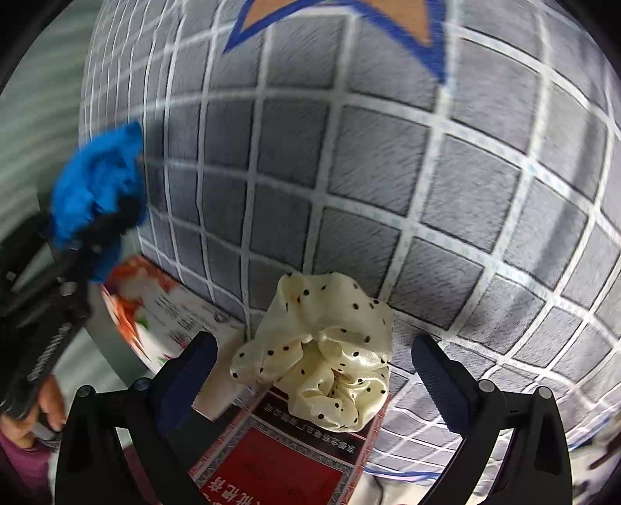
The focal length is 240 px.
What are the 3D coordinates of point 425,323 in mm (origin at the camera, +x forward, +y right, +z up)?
(102, 53, -27)

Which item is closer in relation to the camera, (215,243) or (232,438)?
(232,438)

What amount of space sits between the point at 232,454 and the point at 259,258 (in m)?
0.108

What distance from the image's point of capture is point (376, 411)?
3.88 inches

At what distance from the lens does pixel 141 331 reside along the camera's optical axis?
13.7 cm

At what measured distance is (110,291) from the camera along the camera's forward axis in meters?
0.156

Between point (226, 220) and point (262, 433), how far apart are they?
120 millimetres

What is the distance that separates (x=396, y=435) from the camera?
15.6cm

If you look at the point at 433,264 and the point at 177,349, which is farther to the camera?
the point at 177,349

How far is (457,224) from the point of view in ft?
0.252

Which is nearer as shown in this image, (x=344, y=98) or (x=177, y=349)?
(x=344, y=98)

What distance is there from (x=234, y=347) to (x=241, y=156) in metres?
0.125

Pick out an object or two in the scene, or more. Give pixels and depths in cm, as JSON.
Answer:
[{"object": "grey-checked star-print bedspread", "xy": [387, 175], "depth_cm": 8.1}, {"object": "red printed box", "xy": [278, 466], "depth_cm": 9.0}]

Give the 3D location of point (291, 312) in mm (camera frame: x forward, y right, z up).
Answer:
(87, -8, -17)

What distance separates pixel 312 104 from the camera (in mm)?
79

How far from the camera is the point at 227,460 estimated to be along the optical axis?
0.086 meters

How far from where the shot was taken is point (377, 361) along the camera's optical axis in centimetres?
8.4
